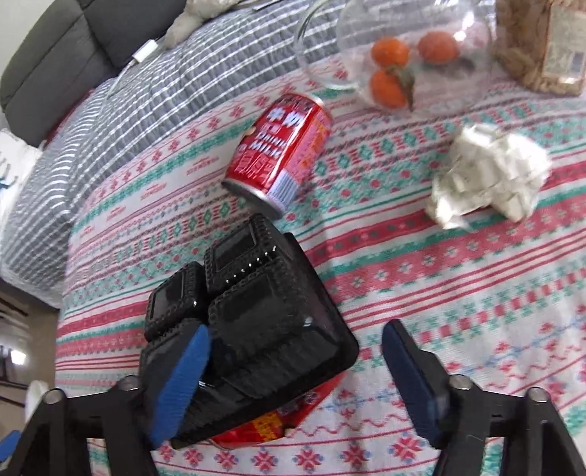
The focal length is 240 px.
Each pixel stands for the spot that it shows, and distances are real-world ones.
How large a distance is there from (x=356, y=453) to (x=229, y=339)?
0.302 feet

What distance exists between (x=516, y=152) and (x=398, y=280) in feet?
0.311

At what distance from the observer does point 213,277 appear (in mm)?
134

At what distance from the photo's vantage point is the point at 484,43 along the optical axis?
14.1cm

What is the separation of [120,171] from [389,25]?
372 millimetres

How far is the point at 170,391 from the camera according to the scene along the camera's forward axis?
0.070 meters

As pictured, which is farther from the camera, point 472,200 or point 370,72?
point 370,72

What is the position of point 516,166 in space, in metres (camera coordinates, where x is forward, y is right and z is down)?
(0.101, 0.112, -0.037)

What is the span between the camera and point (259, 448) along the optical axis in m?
0.128

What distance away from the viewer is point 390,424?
0.360 ft

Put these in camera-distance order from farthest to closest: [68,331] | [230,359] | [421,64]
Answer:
1. [68,331]
2. [421,64]
3. [230,359]

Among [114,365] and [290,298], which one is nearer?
[290,298]

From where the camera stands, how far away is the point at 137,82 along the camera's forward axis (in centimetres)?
34.4

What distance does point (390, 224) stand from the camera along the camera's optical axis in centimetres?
15.4

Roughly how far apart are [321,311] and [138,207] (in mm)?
256

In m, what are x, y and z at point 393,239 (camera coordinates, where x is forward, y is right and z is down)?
(0.149, 0.057, 0.001)

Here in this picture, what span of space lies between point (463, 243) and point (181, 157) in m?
0.270

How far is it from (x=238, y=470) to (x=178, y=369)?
111mm

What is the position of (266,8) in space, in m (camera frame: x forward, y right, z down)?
(0.268, -0.036, -0.303)

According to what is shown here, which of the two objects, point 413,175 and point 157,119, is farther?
point 157,119

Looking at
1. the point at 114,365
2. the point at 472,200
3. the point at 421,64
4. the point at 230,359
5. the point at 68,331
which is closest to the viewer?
the point at 230,359

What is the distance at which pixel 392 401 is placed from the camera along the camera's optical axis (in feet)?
0.376

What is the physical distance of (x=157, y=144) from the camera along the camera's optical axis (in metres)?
0.309
